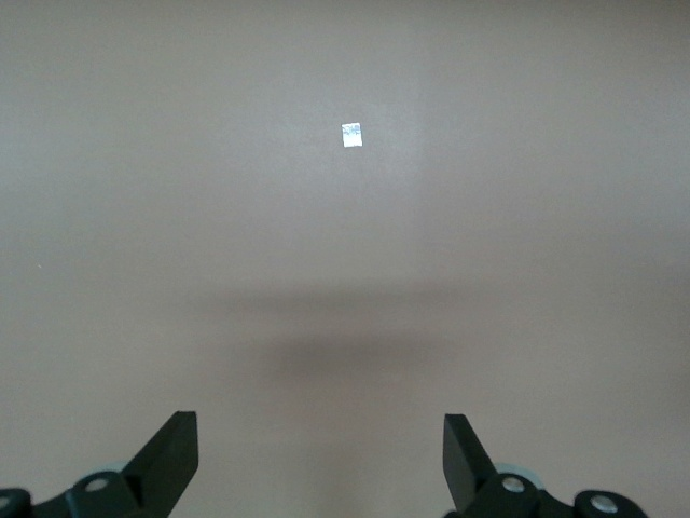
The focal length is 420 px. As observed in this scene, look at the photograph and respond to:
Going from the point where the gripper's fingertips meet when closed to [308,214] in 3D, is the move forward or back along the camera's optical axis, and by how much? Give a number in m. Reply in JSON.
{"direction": "forward", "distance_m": 0.409}

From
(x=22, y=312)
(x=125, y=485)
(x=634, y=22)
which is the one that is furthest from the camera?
(x=22, y=312)

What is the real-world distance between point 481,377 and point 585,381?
155 mm

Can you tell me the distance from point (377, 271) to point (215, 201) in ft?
0.80

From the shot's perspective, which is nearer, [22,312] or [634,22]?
[634,22]

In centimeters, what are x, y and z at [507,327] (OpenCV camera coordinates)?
(22.7, 9.1, 59.6)

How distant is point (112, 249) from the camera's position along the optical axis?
581 mm

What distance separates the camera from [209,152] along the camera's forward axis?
1.844 feet

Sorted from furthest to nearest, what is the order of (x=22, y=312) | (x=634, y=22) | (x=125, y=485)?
(x=22, y=312) → (x=634, y=22) → (x=125, y=485)

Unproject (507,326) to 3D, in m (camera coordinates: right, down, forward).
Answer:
(0.227, 0.090, 0.596)

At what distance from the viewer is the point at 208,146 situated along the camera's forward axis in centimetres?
56.1

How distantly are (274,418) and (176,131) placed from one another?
42.8cm

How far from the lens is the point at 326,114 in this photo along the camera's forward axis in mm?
554

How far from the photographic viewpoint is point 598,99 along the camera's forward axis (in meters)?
0.55

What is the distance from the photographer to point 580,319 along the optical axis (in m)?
0.59

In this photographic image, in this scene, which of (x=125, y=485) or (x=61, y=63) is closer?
(x=125, y=485)

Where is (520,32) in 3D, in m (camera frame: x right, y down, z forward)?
(0.223, -0.300, 0.539)

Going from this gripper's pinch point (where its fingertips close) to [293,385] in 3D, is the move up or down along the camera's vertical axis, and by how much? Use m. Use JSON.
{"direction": "down", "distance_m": 0.116}

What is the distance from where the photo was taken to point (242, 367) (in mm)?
606

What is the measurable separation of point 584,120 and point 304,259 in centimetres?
42.1

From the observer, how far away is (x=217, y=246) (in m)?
0.58

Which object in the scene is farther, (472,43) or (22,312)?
(22,312)

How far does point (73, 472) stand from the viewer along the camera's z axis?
0.63m

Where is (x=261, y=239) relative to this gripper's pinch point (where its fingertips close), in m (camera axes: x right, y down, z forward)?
(-0.110, -0.096, 0.414)

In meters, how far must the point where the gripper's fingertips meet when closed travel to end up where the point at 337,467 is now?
0.53

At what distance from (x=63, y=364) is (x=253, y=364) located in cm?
28.0

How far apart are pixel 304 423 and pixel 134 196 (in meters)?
0.40
